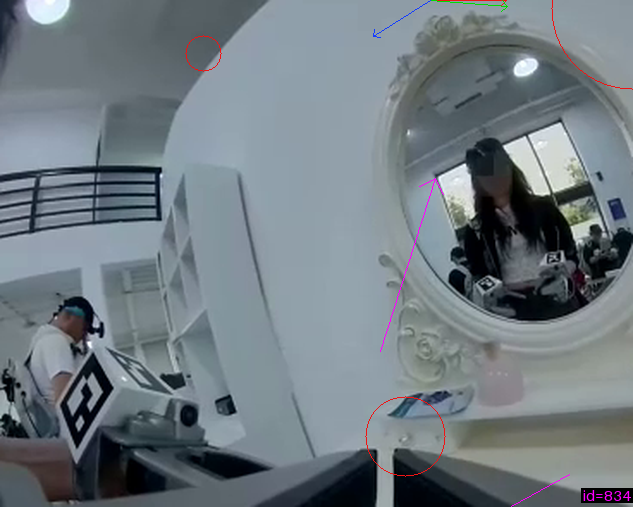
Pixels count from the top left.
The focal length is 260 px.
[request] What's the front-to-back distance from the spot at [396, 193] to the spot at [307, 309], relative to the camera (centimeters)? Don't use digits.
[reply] Thirty-two centimetres.
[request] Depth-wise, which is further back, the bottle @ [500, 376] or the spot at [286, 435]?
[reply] The spot at [286, 435].
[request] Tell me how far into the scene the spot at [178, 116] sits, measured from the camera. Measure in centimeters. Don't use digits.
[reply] Two hundred eighty centimetres.
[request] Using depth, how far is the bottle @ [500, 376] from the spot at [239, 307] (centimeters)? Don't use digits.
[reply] Ninety-six centimetres.
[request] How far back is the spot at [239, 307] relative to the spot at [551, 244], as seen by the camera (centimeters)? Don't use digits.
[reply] Seventy-two centimetres.
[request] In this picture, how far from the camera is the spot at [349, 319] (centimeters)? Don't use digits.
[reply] Seventy-one centimetres.
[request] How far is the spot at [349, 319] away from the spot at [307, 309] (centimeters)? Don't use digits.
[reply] Twenty-one centimetres.
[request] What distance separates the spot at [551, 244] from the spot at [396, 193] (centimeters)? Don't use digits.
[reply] Thirty-three centimetres.
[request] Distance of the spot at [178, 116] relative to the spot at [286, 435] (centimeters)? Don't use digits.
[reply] Three hundred twenty-four centimetres.
